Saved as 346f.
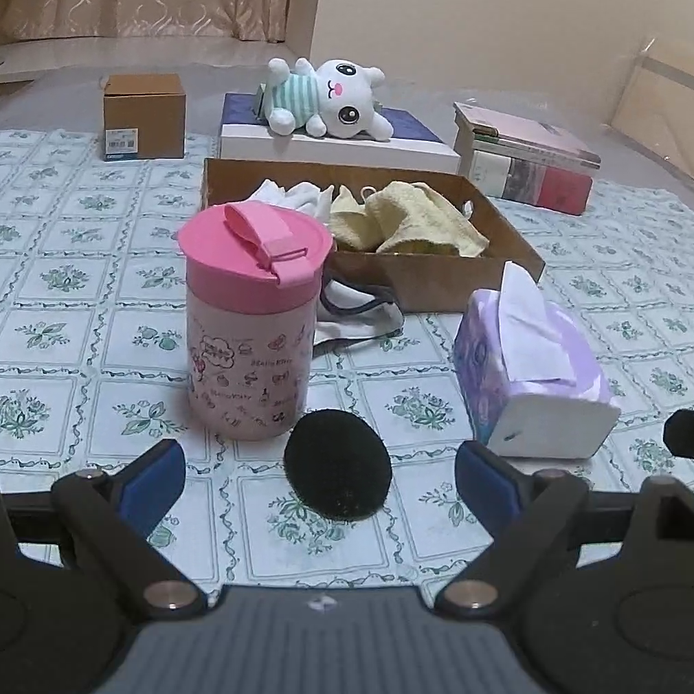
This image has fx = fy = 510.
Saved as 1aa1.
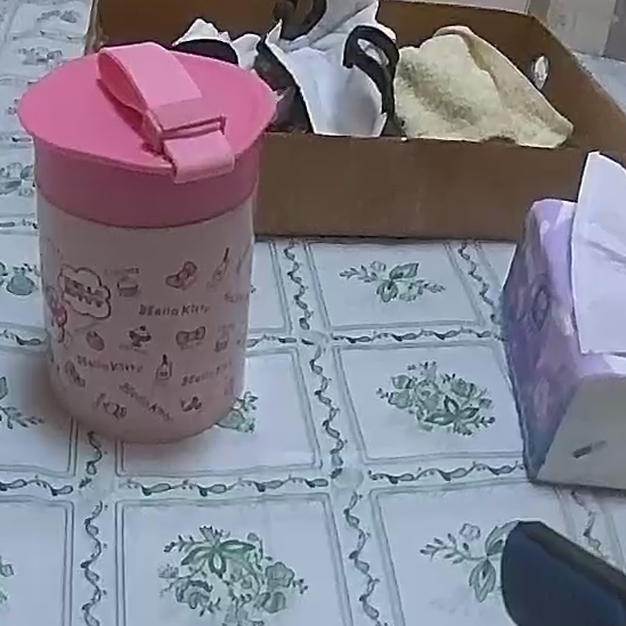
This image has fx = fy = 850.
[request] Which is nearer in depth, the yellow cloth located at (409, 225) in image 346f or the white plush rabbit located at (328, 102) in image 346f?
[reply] yellow cloth
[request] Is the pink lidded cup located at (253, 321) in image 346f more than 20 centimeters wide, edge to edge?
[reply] no
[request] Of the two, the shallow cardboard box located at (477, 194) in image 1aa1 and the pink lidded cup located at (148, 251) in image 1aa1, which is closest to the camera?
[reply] pink lidded cup
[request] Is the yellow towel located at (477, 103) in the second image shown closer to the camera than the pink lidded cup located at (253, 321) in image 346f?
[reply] no
